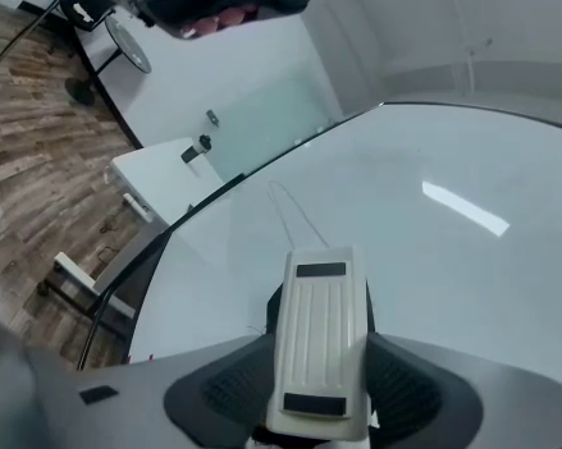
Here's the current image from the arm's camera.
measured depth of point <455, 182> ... 17.3 cm.
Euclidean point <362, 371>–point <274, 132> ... 250.2 cm.
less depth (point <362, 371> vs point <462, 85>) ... Point <362, 371>.
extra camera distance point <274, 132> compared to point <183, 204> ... 137.5 cm.
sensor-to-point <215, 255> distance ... 34.6 cm.
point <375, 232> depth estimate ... 18.7 cm.
